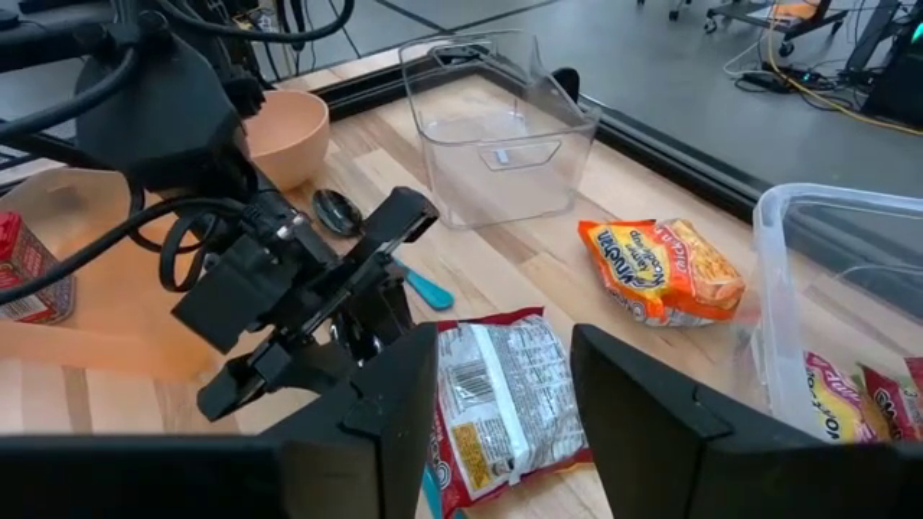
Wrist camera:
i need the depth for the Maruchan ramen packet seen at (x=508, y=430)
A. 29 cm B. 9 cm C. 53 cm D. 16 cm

A.

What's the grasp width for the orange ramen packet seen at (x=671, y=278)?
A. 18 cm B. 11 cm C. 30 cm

B.

